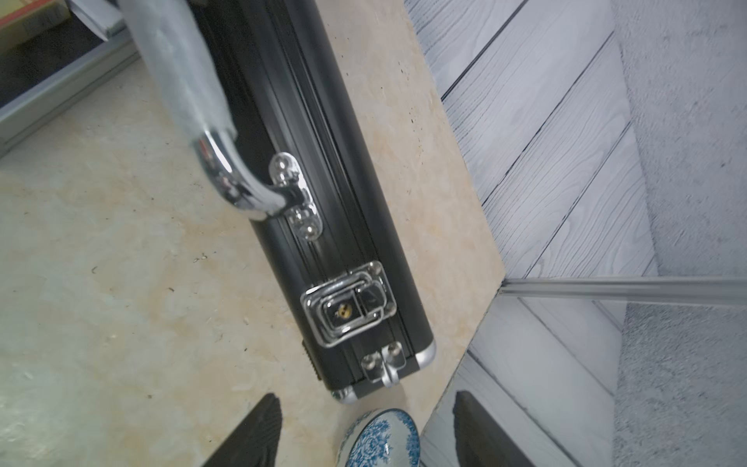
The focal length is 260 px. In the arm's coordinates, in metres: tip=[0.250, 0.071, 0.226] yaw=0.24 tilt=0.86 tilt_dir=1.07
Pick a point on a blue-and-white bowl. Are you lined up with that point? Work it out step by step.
Blue-and-white bowl: pixel (379, 440)
Going straight down, the gripper lands at: (325, 372)
Offset right in the picture ≈ 0.153 m
Offset up in the picture ≈ -0.129 m
Picture right, in the arm's axes = (cos(yaw), sin(yaw)) = (cos(0.24), sin(0.24)) = (0.971, 0.238)
Picture up, in the arm's axes = (-sin(yaw), cos(yaw)) = (-0.238, 0.971)
Move = offset right * picture right + offset up * picture up = 0.153 * (0.971, 0.238) + (-0.129) * (-0.238, 0.971) = (0.179, -0.089) m
New position = tip + move = (0.250, 0.071) + (0.179, -0.089) = (0.429, -0.018) m
Distance to move = sqrt(0.179^2 + (-0.089)^2) = 0.200 m
Lined up (within 0.02 m)? 0.200 >= 0.02, so no
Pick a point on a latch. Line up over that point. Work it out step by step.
Latch: pixel (347, 304)
Going straight down, the gripper lands at: (325, 372)
Offset right in the picture ≈ 0.005 m
Offset up in the picture ≈ 0.030 m
Picture right, in the arm's axes = (cos(yaw), sin(yaw)) = (cos(0.24), sin(0.24)) = (0.971, 0.238)
Picture up, in the arm's axes = (-sin(yaw), cos(yaw)) = (-0.238, 0.971)
Move = offset right * picture right + offset up * picture up = 0.005 * (0.971, 0.238) + 0.030 * (-0.238, 0.971) = (-0.002, 0.030) m
New position = tip + move = (0.250, 0.071) + (-0.002, 0.030) = (0.248, 0.101) m
Distance to move = sqrt((-0.002)^2 + 0.030^2) = 0.030 m
Already lined up (within 0.02 m)? 0.030 >= 0.02, so no
